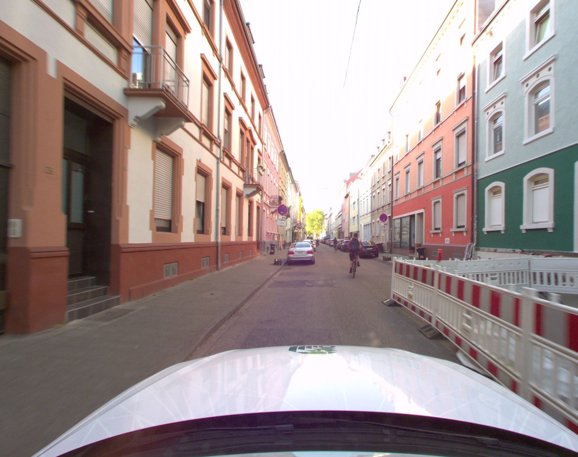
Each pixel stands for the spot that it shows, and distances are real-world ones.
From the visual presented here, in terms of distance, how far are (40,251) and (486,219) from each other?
1496cm

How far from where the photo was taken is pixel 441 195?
1690cm

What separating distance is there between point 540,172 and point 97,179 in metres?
13.3

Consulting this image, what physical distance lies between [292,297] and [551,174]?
9.48 m

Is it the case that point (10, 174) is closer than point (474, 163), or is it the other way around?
point (10, 174)

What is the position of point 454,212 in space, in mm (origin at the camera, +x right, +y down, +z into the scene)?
(9300, -856, 15406)

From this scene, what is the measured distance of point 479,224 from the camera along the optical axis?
42.7 ft

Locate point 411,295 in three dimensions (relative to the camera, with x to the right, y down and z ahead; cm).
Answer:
(243, 131, 545)

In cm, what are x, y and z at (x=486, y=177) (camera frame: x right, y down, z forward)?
(906, -229, 1256)

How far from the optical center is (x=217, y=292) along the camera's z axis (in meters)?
7.56

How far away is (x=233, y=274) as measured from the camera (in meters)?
11.0

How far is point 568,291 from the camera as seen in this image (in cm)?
688

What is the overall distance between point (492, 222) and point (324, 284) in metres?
8.76

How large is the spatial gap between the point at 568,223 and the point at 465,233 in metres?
5.82

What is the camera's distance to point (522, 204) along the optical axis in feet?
33.4

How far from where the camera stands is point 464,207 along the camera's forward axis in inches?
574

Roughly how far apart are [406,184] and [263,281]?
1871 centimetres

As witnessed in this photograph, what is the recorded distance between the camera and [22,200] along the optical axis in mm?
4311

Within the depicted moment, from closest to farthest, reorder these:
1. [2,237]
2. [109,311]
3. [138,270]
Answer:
[2,237] → [109,311] → [138,270]

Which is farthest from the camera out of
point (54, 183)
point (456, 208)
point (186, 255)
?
point (456, 208)

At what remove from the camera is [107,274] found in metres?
6.10

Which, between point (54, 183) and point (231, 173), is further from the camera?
point (231, 173)

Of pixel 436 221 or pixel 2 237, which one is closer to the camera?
pixel 2 237
